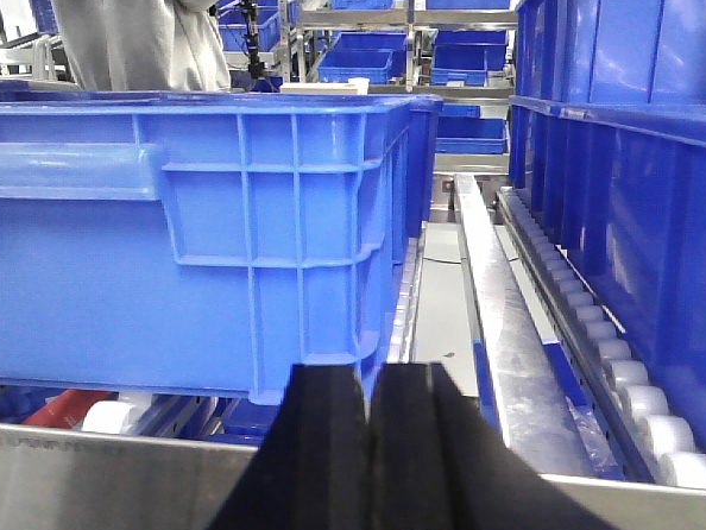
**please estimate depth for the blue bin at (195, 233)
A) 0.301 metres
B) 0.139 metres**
A) 0.301 metres

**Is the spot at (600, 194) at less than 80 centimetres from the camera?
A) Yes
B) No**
A) Yes

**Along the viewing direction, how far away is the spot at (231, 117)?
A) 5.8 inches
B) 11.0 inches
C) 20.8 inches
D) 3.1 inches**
B) 11.0 inches

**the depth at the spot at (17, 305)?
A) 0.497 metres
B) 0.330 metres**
B) 0.330 metres

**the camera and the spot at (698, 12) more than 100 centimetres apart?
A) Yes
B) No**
B) No

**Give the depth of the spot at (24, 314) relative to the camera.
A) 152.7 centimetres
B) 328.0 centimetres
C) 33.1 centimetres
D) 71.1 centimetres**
C) 33.1 centimetres

